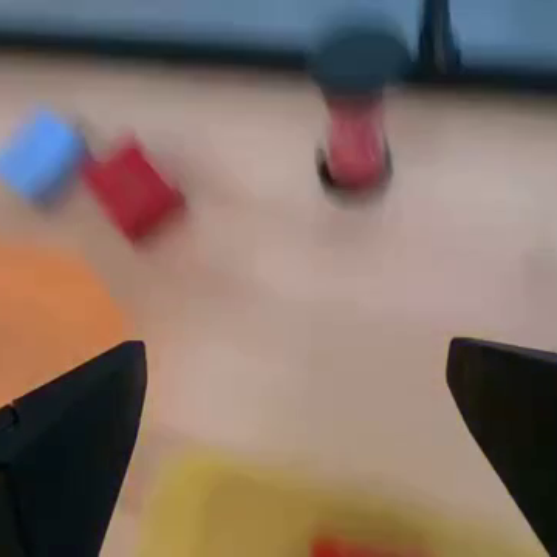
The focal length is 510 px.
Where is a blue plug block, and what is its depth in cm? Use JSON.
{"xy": [36, 161], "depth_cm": 33.7}
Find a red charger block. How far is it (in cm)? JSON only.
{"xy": [140, 198], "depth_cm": 31.2}
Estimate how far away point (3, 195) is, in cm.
36.7
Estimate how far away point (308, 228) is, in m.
0.314
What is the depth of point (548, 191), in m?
0.294
